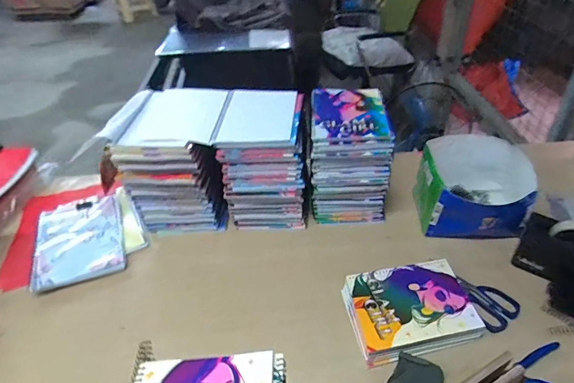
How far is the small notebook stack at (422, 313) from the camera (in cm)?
64.5
